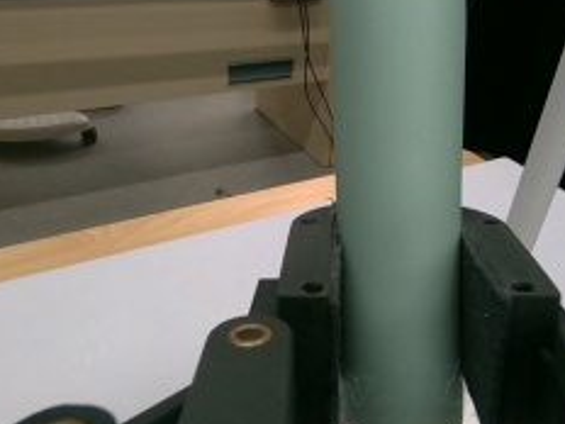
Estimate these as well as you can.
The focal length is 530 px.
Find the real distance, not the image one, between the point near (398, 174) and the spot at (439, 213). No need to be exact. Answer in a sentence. In the real scene, the point near (398, 174) and the spot at (439, 213) are separated by 1 cm, point to point.
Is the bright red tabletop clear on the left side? The tabletop is white, not red.
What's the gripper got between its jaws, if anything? A pale green cylinder
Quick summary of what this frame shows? A dark robot gripper is around a pale green cylinder over a white tabletop with a wooden edge, with a grey floor and beige furniture behind.
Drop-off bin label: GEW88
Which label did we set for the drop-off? The drop-off bin label is GEW88.
